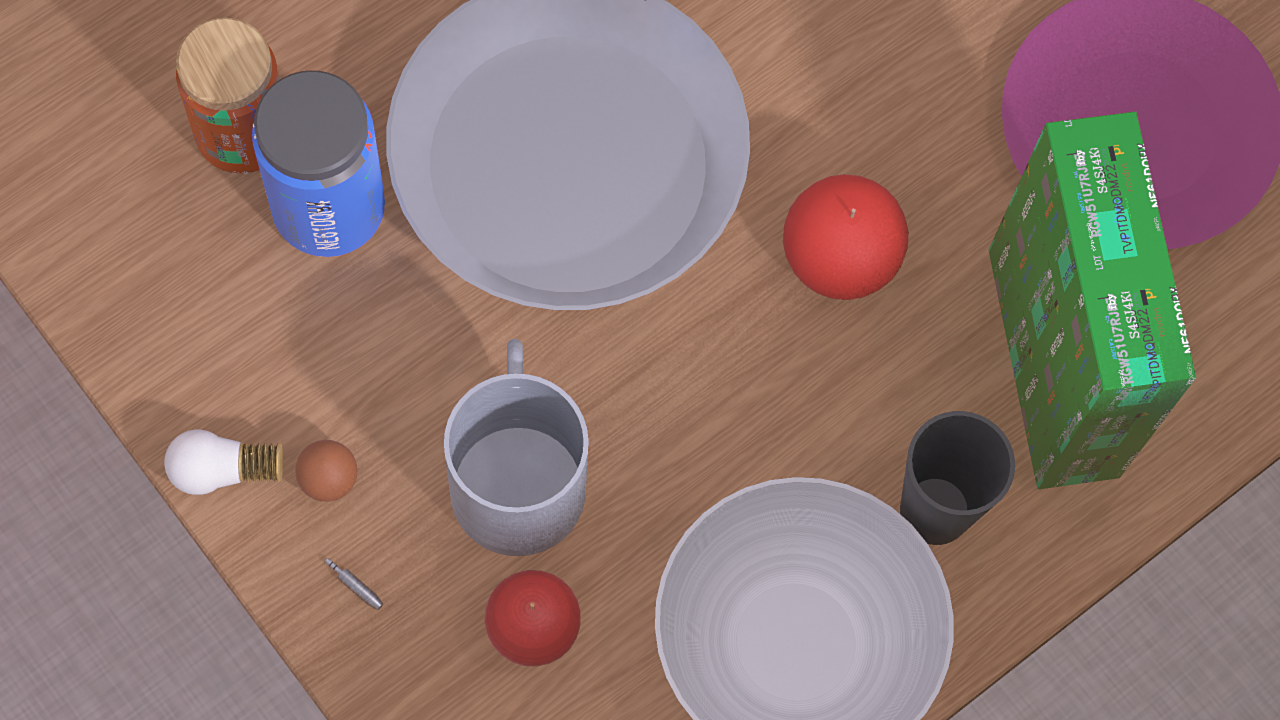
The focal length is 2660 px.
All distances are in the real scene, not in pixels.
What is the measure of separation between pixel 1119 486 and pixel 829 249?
0.247 meters

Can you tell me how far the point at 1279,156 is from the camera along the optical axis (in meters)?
1.791

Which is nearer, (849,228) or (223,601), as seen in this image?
(849,228)

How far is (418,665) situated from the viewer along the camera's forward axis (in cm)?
168.3

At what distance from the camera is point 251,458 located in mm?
1687

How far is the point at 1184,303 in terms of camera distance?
1.777 metres

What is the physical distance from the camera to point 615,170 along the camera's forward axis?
1.788m

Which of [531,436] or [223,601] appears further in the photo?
[223,601]

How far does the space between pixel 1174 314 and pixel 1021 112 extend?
29.8cm

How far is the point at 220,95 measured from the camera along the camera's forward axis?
1672 mm

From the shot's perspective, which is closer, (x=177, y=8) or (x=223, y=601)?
(x=177, y=8)

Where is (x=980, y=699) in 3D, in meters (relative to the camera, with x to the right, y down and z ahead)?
(0.313, 0.312, 2.439)

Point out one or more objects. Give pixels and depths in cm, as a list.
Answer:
- ball (326, 470): 168.0 cm
- jar (319, 163): 163.1 cm

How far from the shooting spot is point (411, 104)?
176.9 cm

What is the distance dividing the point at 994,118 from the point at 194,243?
21.56 inches

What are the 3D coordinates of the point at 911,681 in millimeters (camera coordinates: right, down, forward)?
(169, 201, 1658)

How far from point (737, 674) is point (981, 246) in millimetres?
338

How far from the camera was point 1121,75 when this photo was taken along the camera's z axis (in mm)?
1823
